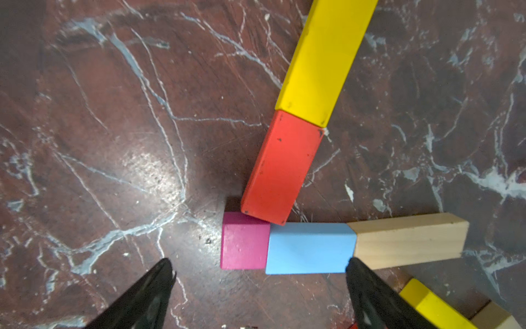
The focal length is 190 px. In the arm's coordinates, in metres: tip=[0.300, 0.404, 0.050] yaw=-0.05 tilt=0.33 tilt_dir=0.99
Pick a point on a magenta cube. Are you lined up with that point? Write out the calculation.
Magenta cube: pixel (244, 242)
Spot straight below the gripper: (254, 241)
Gap right in the picture ≈ -0.006 m
Gap up in the picture ≈ 0.000 m
Picture right, in the arm's axes = (cos(yaw), sin(yaw)) = (cos(-0.05), sin(-0.05)) = (0.999, -0.050)
Picture up, in the arm's axes = (-sin(yaw), cos(yaw)) = (0.050, 0.999)
Move = gap right × picture right + gap up × picture up = -0.006 × (0.999, -0.050) + 0.000 × (0.050, 0.999) = (-0.006, 0.000) m
New position = tip + move = (0.300, 0.404) + (-0.006, 0.000) = (0.294, 0.404) m
Length of the move = √((-0.006)² + 0.000²) = 0.006 m
Lined up (within 0.02 m)? 0.006 < 0.02, so yes
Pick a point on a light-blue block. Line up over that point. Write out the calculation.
Light-blue block: pixel (309, 247)
Spot straight below the gripper: (254, 241)
Gap right in the picture ≈ 0.037 m
Gap up in the picture ≈ -0.007 m
Picture right, in the arm's axes = (cos(yaw), sin(yaw)) = (cos(-0.05), sin(-0.05)) = (0.999, -0.050)
Picture up, in the arm's axes = (-sin(yaw), cos(yaw)) = (0.050, 0.999)
Move = gap right × picture right + gap up × picture up = 0.037 × (0.999, -0.050) + (-0.007) × (0.050, 0.999) = (0.037, -0.009) m
New position = tip + move = (0.300, 0.404) + (0.037, -0.009) = (0.337, 0.395) m
Length of the move = √(0.037² + (-0.009)²) = 0.038 m
Lined up before moving (within 0.02 m)? 0.038 ≥ 0.02, so no
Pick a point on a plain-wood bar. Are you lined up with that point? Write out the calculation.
Plain-wood bar: pixel (407, 242)
Spot straight below the gripper: (254, 241)
Gap right in the picture ≈ 0.111 m
Gap up in the picture ≈ -0.009 m
Picture right, in the arm's axes = (cos(yaw), sin(yaw)) = (cos(-0.05), sin(-0.05)) = (0.999, -0.050)
Picture up, in the arm's axes = (-sin(yaw), cos(yaw)) = (0.050, 0.999)
Move = gap right × picture right + gap up × picture up = 0.111 × (0.999, -0.050) + (-0.009) × (0.050, 0.999) = (0.110, -0.015) m
New position = tip + move = (0.300, 0.404) + (0.110, -0.015) = (0.410, 0.389) m
Length of the move = √(0.110² + (-0.015)²) = 0.111 m
Lined up (within 0.02 m)? 0.111 ≥ 0.02, so no
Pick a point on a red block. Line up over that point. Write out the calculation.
Red block: pixel (282, 168)
Spot straight below the gripper: (254, 241)
Gap right in the picture ≈ 0.016 m
Gap up in the picture ≈ 0.044 m
Picture right, in the arm's axes = (cos(yaw), sin(yaw)) = (cos(-0.05), sin(-0.05)) = (0.999, -0.050)
Picture up, in the arm's axes = (-sin(yaw), cos(yaw)) = (0.050, 0.999)
Move = gap right × picture right + gap up × picture up = 0.016 × (0.999, -0.050) + 0.044 × (0.050, 0.999) = (0.018, 0.043) m
New position = tip + move = (0.300, 0.404) + (0.018, 0.043) = (0.318, 0.447) m
Length of the move = √(0.018² + 0.043²) = 0.047 m
Lined up before moving (within 0.02 m)? 0.047 ≥ 0.02, so no
